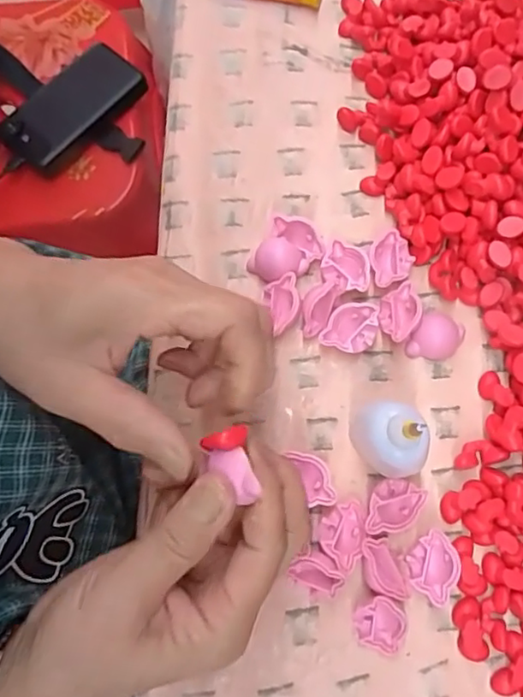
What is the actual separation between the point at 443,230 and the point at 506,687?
25.7 cm

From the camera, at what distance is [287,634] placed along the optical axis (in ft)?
1.058

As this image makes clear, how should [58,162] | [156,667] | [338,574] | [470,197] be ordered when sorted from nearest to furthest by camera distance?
[156,667], [338,574], [470,197], [58,162]

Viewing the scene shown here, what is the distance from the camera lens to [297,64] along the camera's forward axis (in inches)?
15.67

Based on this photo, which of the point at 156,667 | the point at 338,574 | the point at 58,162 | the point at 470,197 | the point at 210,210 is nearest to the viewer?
the point at 156,667

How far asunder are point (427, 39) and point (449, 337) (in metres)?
0.204

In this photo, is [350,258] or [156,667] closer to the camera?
[156,667]

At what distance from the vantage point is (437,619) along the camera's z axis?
0.318 m

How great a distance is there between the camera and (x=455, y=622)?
1.019 ft

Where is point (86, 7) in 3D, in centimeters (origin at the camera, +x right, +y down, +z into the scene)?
(-20.3, -41.1, 73.2)

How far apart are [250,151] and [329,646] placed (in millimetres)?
302

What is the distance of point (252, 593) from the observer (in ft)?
0.821

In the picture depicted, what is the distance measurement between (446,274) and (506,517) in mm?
146

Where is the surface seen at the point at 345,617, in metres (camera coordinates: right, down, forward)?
(0.048, 0.146, 0.321)

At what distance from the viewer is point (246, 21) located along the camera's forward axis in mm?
411

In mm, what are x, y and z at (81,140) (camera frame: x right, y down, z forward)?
(-192, -231, 681)

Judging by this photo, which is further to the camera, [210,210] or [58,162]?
[58,162]

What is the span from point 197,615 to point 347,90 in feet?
1.086

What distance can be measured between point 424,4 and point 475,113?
98 millimetres

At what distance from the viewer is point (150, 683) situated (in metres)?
0.249

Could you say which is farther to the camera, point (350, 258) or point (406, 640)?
point (350, 258)

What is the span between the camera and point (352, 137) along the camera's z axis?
0.385 meters

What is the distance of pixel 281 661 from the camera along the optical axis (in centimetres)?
32.0
